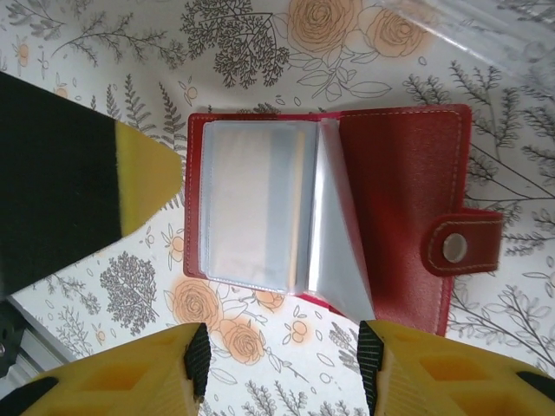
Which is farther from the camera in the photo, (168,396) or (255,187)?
(255,187)

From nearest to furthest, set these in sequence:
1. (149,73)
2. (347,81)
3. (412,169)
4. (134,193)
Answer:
(134,193)
(412,169)
(347,81)
(149,73)

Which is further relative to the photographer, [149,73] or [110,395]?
[149,73]

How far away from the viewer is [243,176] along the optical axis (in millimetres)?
192

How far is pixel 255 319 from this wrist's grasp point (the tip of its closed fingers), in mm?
125

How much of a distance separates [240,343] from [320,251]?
87 millimetres

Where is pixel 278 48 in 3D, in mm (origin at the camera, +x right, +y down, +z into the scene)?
(-1, -90, 190)

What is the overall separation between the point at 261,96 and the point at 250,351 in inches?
6.22

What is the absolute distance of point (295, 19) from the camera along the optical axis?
0.607ft

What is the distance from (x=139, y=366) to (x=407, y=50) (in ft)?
0.564

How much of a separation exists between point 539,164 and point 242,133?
14.5 centimetres

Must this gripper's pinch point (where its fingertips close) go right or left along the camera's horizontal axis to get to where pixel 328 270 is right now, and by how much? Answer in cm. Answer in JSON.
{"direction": "right", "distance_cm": 2.4}

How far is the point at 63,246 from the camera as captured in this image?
9.3 centimetres

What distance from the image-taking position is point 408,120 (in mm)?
148

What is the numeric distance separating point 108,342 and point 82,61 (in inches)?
8.58

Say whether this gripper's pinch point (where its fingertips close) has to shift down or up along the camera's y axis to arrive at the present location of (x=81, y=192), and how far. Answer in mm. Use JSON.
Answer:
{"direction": "up", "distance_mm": 40}

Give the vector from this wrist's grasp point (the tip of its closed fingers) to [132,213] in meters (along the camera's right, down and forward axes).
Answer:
(-0.047, -0.034, 0.011)

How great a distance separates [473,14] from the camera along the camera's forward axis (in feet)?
0.500

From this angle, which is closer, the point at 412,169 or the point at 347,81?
the point at 412,169

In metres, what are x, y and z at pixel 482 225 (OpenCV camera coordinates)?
(0.071, 0.006, 0.117)

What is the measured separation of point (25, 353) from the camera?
315 millimetres

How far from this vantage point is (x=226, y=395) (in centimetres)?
22.6

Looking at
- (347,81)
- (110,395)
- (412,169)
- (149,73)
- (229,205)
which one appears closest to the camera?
(110,395)

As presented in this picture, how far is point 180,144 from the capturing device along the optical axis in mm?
223

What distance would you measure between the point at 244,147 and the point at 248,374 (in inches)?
5.69

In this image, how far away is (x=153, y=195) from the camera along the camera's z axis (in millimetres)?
115

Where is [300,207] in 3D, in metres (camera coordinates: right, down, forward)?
(0.011, 0.000, 0.181)
